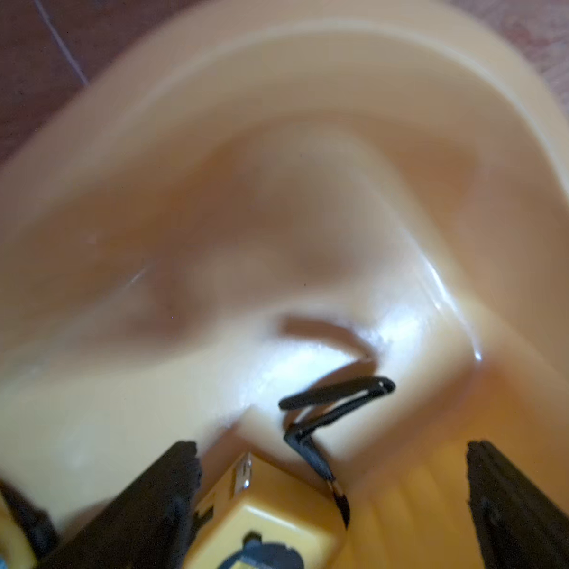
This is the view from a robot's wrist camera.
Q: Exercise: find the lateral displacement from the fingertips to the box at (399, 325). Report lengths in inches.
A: The left/right gap between the gripper fingers and the box at (399, 325) measures 1.2 inches to the right.
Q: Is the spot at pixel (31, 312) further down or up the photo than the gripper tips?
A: The spot at pixel (31, 312) is further up in the photo.
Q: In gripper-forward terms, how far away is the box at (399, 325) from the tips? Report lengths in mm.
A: The approach depth from the fingertips to the box at (399, 325) is about 46 millimeters.
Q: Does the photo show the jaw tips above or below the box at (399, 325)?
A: In the photo, the jaw tips are below the box at (399, 325).
